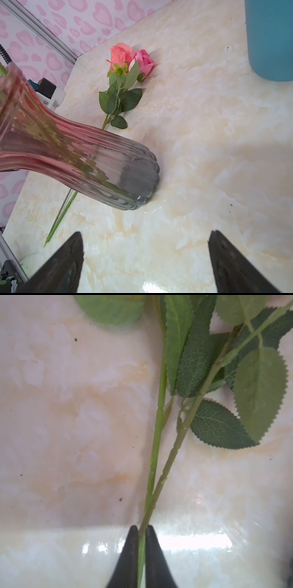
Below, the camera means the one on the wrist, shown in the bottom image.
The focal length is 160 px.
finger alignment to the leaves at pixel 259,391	Right 7 centimetres, up 7 centimetres
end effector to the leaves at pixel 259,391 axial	3 centimetres
